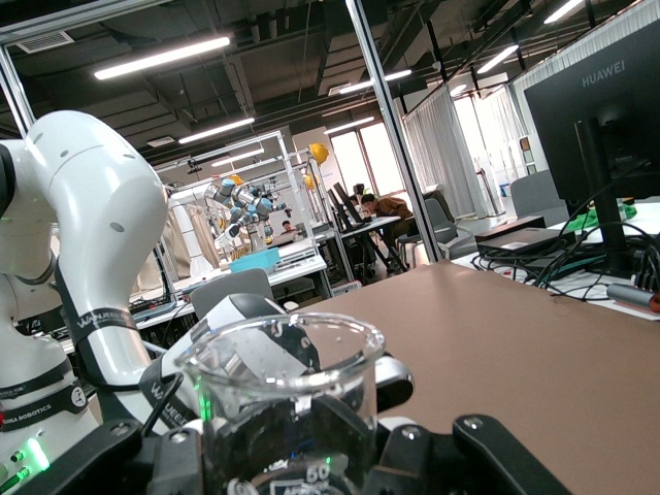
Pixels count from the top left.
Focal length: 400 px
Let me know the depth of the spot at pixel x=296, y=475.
About 9.5 cm.
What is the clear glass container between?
The black gripper's fingers.
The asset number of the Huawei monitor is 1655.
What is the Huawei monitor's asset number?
The Huawei monitor's asset number is 1655.
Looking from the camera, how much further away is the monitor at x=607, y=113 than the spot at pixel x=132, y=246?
About 43.8 cm.
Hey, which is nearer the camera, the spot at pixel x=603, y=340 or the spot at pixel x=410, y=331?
The spot at pixel x=603, y=340.
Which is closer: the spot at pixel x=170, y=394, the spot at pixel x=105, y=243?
The spot at pixel x=170, y=394.
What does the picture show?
A robot gripper holds a clear glass beaker beside a brown tabletop, with a white robot arm on the left and a workspace with desks and monitors behind.
